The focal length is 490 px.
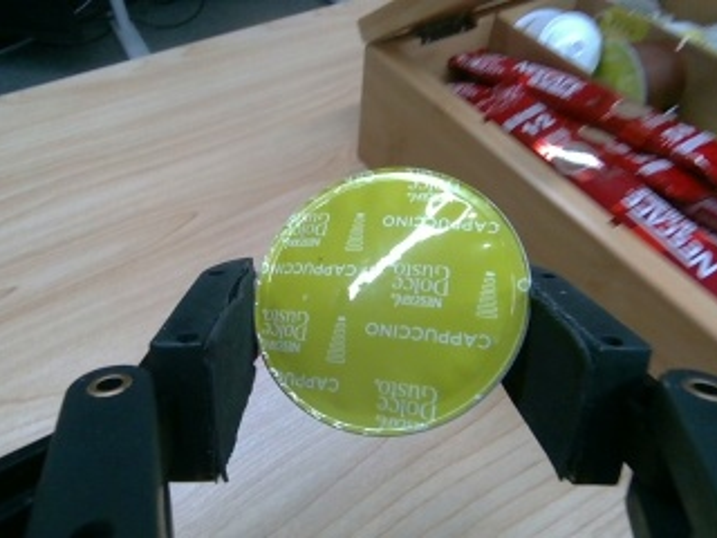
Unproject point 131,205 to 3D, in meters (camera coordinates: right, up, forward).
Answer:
(-0.131, 0.037, 0.272)

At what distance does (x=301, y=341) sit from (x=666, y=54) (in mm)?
265

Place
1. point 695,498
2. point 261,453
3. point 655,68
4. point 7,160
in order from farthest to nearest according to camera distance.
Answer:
point 7,160
point 655,68
point 261,453
point 695,498

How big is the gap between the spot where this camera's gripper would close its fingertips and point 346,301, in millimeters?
30

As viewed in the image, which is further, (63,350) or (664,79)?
(664,79)

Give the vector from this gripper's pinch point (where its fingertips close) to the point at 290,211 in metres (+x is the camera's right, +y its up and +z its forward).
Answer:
(-0.041, 0.040, 0.162)

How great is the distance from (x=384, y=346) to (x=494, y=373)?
19 mm

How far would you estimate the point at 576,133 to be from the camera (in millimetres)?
214

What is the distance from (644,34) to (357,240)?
27.9 cm

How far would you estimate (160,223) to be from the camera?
0.871 feet

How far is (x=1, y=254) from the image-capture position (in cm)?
24.6

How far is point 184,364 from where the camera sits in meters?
0.067

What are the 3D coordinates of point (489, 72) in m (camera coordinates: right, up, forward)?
(0.068, 0.102, 0.257)

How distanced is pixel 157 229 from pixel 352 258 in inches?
8.25

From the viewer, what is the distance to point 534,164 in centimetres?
19.8

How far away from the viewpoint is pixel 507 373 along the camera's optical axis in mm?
84

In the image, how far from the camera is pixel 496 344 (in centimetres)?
8.2

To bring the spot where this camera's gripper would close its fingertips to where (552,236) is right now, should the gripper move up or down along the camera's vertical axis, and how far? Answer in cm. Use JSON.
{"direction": "up", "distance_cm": 2.0}

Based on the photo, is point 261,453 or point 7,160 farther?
point 7,160

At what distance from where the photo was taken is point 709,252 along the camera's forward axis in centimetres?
17.5

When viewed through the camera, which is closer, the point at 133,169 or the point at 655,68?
the point at 655,68

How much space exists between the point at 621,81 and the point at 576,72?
0.107 ft

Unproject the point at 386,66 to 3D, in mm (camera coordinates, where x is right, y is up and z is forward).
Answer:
(13, 100, 241)

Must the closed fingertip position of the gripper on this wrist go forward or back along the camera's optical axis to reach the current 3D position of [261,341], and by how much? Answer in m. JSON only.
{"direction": "back", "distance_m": 0.025}

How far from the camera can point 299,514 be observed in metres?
0.186

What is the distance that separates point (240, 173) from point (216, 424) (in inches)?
9.48

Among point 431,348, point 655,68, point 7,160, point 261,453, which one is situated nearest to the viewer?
point 431,348
